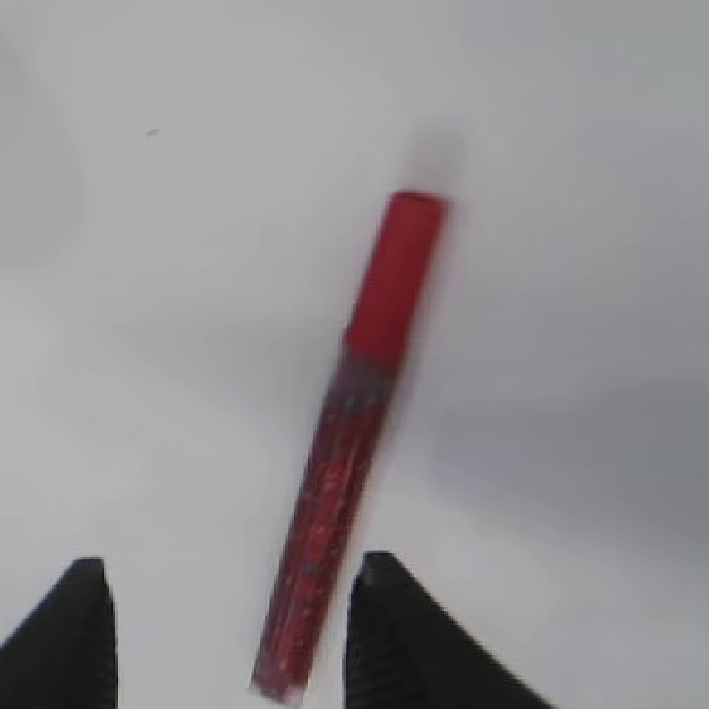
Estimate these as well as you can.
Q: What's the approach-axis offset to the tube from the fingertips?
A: Roughly 67 millimetres.
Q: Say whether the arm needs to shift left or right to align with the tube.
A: Right.
